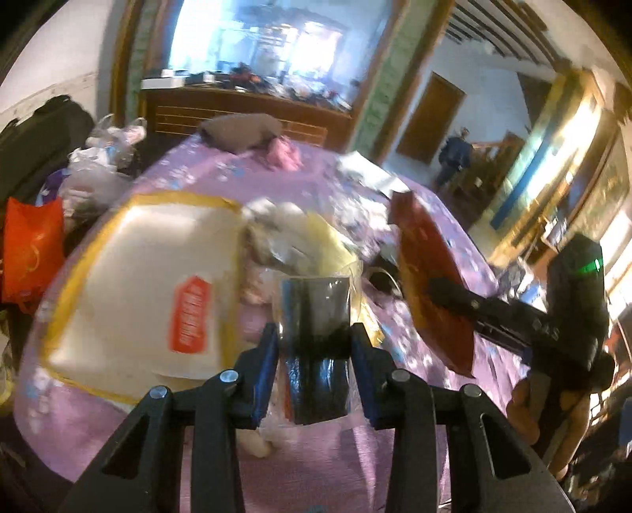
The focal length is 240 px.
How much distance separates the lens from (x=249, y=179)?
48.6cm

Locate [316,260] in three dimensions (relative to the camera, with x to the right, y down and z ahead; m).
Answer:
(0.002, -0.007, 0.300)

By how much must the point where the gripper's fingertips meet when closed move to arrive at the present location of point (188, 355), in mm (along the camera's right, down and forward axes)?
(-111, 44, 52)

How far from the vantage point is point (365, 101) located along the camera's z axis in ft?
3.555

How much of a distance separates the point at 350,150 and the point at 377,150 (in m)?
0.176

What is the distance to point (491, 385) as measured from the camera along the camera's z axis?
28.7cm

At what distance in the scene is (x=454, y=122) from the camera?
3.595 meters

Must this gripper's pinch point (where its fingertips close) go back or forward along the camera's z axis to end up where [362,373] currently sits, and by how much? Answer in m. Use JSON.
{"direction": "back", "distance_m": 0.045}

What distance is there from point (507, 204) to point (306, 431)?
2494 mm

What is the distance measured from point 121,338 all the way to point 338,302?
229 mm

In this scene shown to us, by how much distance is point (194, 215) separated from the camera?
1.122 feet

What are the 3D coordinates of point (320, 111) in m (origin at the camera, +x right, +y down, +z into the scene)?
(0.027, -0.803, 1.076)

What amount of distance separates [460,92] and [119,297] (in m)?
5.351

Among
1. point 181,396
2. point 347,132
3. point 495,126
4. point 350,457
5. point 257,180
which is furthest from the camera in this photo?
point 495,126

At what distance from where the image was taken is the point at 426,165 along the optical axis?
396.7cm

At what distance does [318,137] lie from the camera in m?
1.202

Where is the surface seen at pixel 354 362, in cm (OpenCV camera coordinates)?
(1.7, 4.1, 9.6)

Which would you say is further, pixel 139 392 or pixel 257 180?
pixel 257 180

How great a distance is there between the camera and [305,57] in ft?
3.244

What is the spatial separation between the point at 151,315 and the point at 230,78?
1.316 m

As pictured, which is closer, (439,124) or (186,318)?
(186,318)

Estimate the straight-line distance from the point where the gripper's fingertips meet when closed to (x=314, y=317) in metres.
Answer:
0.025

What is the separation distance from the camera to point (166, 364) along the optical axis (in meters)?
0.178

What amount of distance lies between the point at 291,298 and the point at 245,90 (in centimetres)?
128.9

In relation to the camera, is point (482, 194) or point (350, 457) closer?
point (350, 457)

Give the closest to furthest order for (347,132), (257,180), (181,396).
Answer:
1. (181,396)
2. (257,180)
3. (347,132)

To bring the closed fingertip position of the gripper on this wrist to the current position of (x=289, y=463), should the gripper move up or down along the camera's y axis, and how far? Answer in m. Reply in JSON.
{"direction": "down", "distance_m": 0.146}
